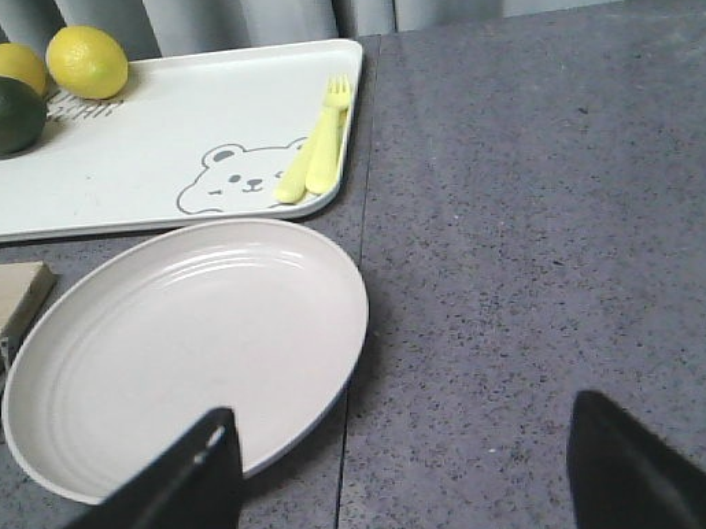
The wide off-white plate near 240,314 vs the wooden cutting board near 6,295, closer to tool tip?
Answer:
the wide off-white plate
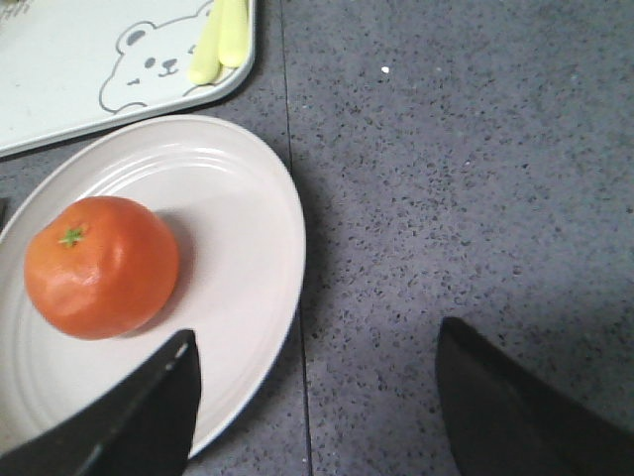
The wide off-white plate near 225,193 vs the white tray near 75,78, closer to tool tip?
Answer:
the wide off-white plate
